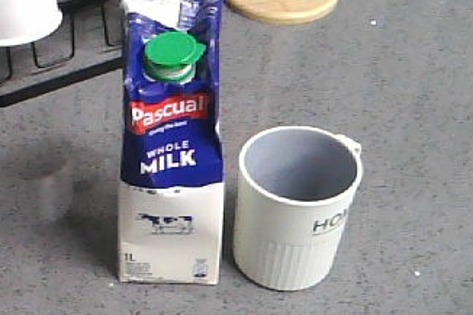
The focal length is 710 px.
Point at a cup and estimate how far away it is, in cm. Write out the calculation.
Position in the image: (301, 172)
Opposite edges: (290, 289), (304, 127)
Span in the image = √((304 − 290)² + (289 − 127)²) = 163 px
Actual span ≈ 11.9 cm
Depth = focal length × actual span / span in the image = 710 × 11.9 / 163 = 51.8 cm
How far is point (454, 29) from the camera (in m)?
0.76
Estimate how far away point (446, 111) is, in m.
0.67
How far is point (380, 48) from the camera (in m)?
0.74
